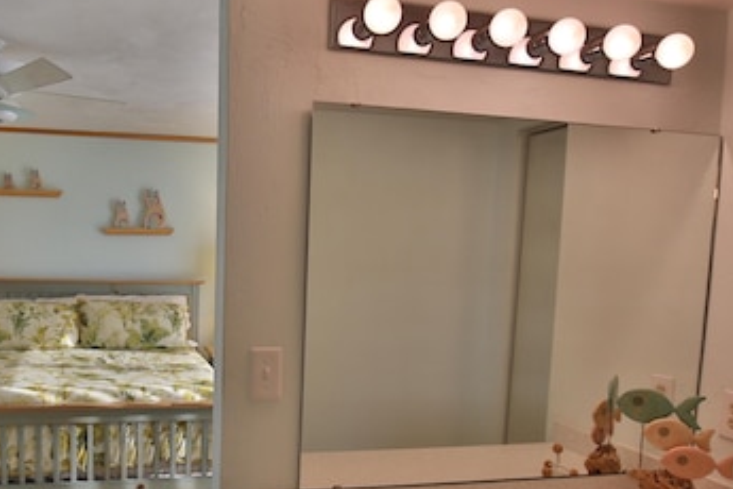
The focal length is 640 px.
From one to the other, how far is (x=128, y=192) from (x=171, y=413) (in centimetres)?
226

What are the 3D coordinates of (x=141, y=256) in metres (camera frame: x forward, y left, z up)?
(4.91, 1.79, -0.09)

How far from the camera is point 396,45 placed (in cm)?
156

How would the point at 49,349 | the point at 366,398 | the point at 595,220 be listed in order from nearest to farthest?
1. the point at 366,398
2. the point at 595,220
3. the point at 49,349

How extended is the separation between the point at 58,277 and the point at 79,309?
0.42 m

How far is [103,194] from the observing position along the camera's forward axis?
189 inches

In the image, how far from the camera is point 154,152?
4.96m

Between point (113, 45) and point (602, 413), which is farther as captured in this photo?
point (113, 45)

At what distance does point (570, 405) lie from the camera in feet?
6.02

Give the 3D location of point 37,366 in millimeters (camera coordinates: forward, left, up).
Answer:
(3630, 2030, -746)

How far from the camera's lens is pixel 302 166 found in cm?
148

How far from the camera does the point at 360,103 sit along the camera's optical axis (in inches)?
60.5

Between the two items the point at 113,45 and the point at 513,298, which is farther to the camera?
the point at 113,45

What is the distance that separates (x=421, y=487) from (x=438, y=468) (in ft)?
0.36

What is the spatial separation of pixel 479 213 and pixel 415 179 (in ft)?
0.68

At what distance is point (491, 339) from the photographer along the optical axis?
178 centimetres

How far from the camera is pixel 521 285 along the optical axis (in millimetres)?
1816

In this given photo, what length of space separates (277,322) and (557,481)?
0.85 metres

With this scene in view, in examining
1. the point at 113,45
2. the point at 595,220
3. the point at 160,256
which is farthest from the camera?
the point at 160,256

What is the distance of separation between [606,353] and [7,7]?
90.6 inches

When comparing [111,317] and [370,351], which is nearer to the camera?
[370,351]

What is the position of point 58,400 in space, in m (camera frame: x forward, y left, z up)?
(3.05, 1.59, -0.80)

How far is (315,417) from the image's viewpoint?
58.9 inches
